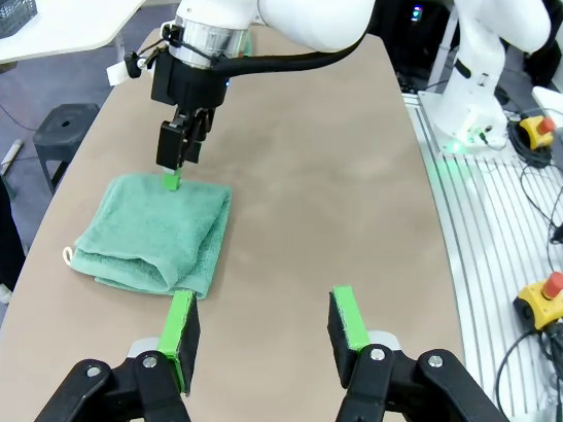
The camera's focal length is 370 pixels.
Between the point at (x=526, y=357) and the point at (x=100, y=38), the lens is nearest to the point at (x=526, y=357).
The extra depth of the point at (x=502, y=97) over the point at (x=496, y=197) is one hundred forty-four centimetres.
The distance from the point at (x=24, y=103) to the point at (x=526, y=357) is two hundred eighty-eight centimetres.
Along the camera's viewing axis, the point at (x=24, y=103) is two hundred eight centimetres out.
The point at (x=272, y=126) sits sixty-four centimetres from the camera.
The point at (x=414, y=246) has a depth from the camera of fifty centimetres.
